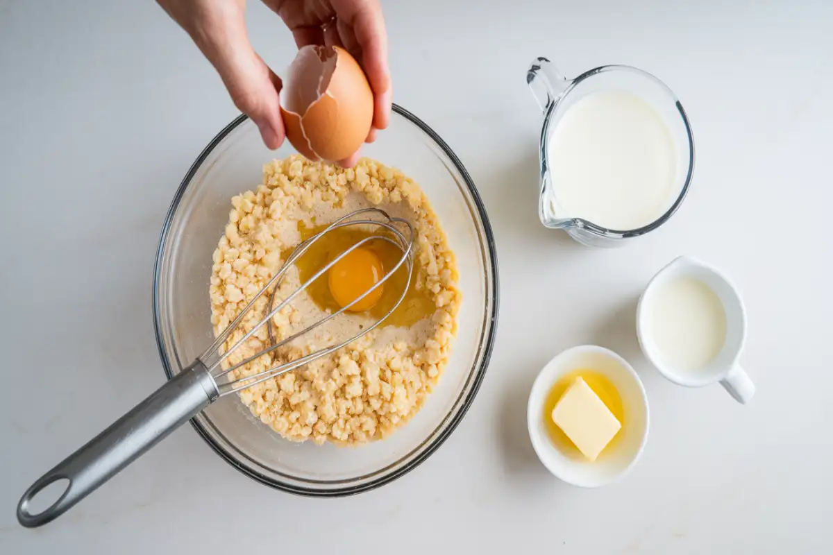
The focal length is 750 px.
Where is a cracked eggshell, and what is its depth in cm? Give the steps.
Position in the image: (326, 103)
Edge pixels: (321, 46), (332, 161)
Apparent size = sqrt((332 - 321)^2 + (161 - 46)^2) = 116 px
Real size ≈ 5.9 cm
Depth = focal length * real size / apparent size = 750 * 5.9 / 116 = 38.1 cm
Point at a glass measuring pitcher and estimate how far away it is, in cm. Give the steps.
Position in the image: (565, 99)
Edge pixels: (593, 69), (621, 244)
Apparent size = sqrt((621 - 593)^2 + (244 - 69)^2) = 177 px
Real size ≈ 11.2 cm
Depth = focal length * real size / apparent size = 750 * 11.2 / 177 = 47.5 cm
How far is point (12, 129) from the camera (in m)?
0.511
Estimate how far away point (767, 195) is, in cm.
50.2
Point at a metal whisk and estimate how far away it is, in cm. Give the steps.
Position in the image: (211, 374)
Edge pixels: (21, 521), (407, 225)
Apparent size = sqrt((407 - 21)^2 + (521 - 225)^2) = 486 px
Real size ≈ 24.2 cm
Depth = focal length * real size / apparent size = 750 * 24.2 / 486 = 37.3 cm
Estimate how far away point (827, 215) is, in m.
0.502
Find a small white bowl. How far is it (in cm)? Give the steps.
Position in the image: (628, 429)
Edge pixels: (590, 345), (591, 487)
Apparent size = sqrt((591 - 590)^2 + (487 - 345)^2) = 142 px
Real size ≈ 8.9 cm
Depth = focal length * real size / apparent size = 750 * 8.9 / 142 = 47.0 cm
